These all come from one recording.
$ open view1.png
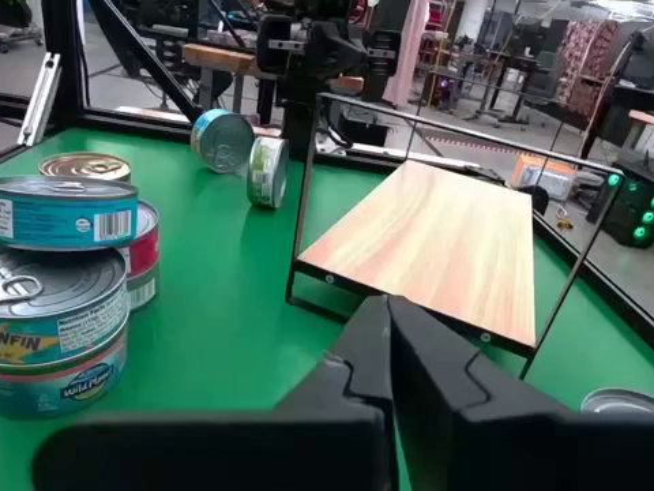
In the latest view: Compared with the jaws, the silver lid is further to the left in the image.
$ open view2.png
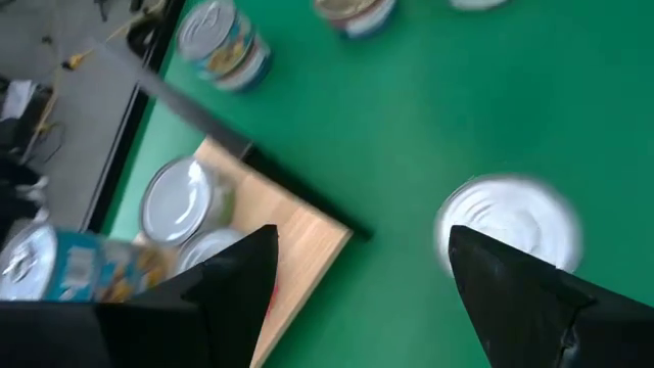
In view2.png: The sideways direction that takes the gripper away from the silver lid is right.
